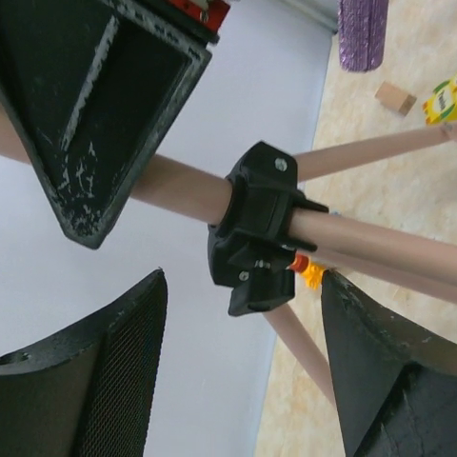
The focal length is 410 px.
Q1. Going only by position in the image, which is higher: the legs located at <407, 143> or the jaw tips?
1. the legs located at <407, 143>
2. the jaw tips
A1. 1. the legs located at <407, 143>

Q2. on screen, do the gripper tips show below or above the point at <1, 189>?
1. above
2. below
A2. 2. below

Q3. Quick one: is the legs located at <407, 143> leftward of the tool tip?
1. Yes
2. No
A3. 2. No

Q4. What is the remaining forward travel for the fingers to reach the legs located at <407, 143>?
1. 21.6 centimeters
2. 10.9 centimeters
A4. 2. 10.9 centimeters

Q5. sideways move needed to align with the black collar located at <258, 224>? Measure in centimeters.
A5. Right 0.5 centimeters.

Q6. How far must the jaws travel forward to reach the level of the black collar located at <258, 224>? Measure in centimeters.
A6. 1.0 centimeters.

